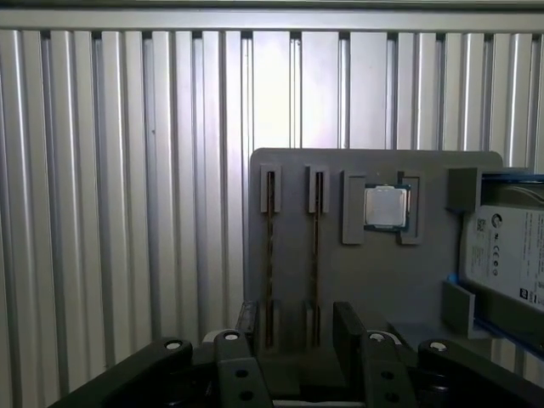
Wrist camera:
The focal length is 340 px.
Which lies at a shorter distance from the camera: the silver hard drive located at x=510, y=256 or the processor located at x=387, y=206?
The silver hard drive.
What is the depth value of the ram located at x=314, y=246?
27.2 cm.
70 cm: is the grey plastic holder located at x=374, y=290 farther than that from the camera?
Nope.
